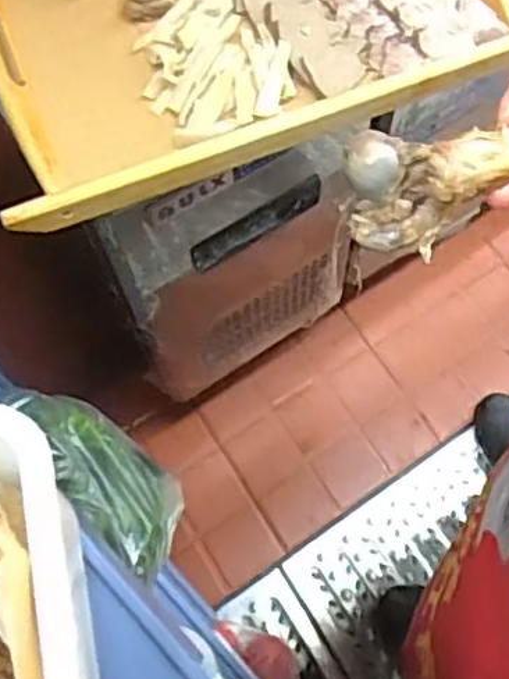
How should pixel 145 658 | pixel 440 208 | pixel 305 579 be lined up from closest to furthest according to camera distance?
pixel 440 208, pixel 145 658, pixel 305 579

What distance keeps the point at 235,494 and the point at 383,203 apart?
94.1 centimetres

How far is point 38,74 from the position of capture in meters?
0.572

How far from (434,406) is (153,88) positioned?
839mm

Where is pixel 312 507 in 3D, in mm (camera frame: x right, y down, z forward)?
(87, 245, 1222)

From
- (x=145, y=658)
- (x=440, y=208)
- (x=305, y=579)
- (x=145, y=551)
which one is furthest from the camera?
(x=305, y=579)

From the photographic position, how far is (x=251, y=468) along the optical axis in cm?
123.7

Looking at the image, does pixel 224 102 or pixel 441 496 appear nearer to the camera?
pixel 224 102

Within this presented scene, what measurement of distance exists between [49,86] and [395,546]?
2.834 ft

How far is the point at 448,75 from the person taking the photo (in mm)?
547

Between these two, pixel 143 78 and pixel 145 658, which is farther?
pixel 143 78

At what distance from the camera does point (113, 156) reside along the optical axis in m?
0.557

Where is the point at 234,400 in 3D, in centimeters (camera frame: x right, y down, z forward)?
(-2.9, 9.0, 125.8)

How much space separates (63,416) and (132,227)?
165 mm

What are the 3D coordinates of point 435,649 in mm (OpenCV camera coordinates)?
(144, 242, 655)

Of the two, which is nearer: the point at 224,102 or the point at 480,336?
the point at 224,102

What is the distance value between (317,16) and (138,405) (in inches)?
31.63

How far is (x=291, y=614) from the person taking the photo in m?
1.181

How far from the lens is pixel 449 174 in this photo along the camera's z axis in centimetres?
31.8

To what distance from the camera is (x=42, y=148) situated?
0.538 metres

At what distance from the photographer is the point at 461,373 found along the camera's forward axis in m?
1.274

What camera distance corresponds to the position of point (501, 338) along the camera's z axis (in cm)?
129.2

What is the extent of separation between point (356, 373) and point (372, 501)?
0.632 ft
